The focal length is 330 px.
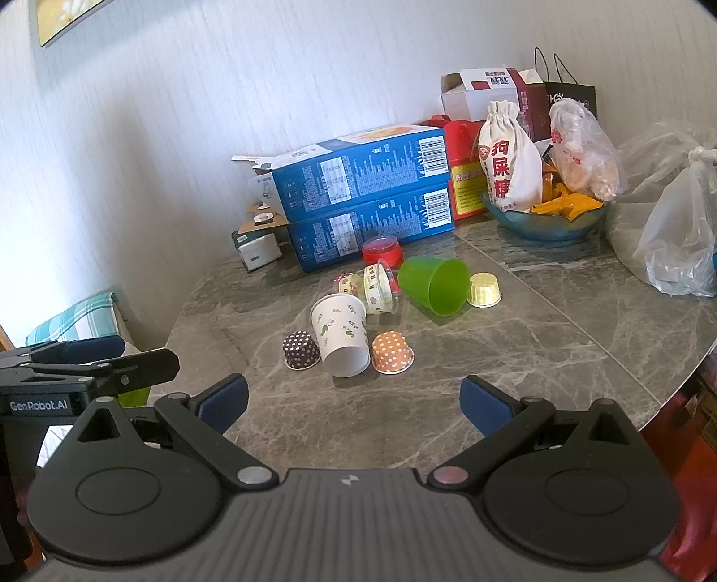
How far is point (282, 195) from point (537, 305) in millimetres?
429

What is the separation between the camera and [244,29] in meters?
0.559

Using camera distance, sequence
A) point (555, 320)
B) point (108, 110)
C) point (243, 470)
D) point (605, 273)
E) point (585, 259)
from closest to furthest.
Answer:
point (243, 470)
point (555, 320)
point (605, 273)
point (585, 259)
point (108, 110)

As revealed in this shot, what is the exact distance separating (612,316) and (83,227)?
3.777 feet

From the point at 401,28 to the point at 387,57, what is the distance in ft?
0.313

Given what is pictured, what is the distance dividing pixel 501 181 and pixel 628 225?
8.91 inches

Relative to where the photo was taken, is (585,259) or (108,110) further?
(108,110)

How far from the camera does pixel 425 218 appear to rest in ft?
2.008

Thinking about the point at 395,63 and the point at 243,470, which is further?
the point at 395,63

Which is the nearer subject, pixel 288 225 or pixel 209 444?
pixel 209 444

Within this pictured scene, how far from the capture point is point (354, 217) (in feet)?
1.920

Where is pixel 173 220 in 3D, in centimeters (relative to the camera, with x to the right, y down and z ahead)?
(-47.0, -20.7, 74.9)

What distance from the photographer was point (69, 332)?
2.283 feet

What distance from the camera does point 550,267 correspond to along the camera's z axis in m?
0.450

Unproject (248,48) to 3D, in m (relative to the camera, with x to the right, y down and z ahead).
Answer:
(-0.254, -0.595, 0.588)

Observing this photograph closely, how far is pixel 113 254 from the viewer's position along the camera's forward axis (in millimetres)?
740

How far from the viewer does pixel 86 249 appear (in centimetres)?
70.8

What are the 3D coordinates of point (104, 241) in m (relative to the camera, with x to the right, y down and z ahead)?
(-0.692, -0.166, 0.714)

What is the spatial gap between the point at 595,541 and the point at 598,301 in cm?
43.8

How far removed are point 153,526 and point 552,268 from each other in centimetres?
53.3

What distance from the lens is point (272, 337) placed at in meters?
0.481

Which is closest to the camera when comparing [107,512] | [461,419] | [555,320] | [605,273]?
[107,512]

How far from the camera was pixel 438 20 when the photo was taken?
0.626 m
